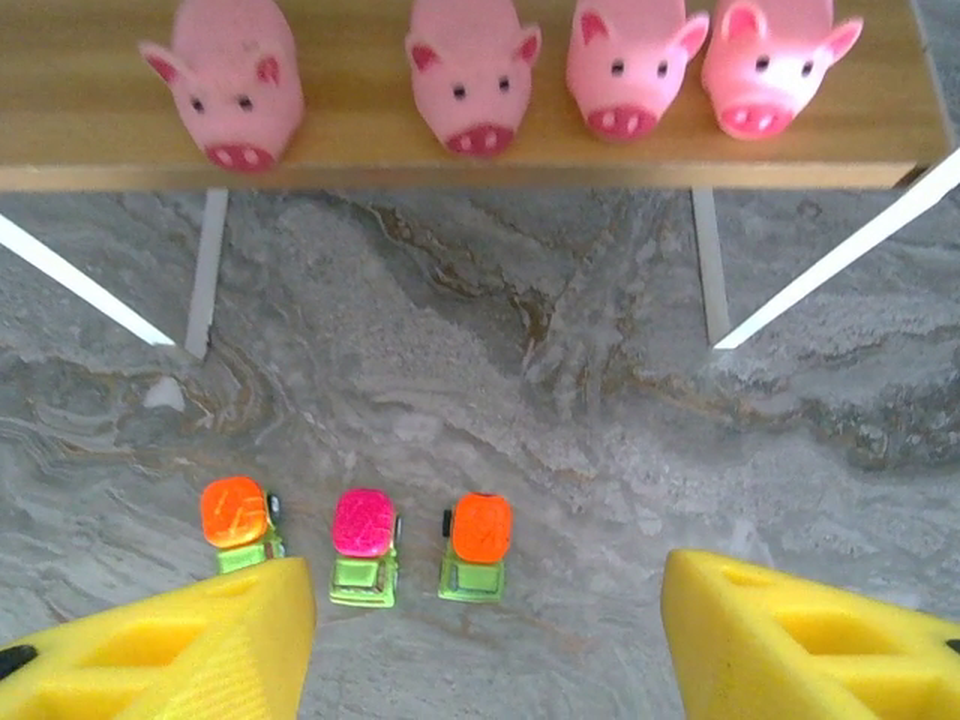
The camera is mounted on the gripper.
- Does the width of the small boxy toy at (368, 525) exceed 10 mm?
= yep
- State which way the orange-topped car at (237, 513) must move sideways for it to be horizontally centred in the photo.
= right
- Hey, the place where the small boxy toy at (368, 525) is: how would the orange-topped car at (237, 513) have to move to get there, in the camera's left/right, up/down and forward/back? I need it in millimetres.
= right 57 / down 5 / forward 1
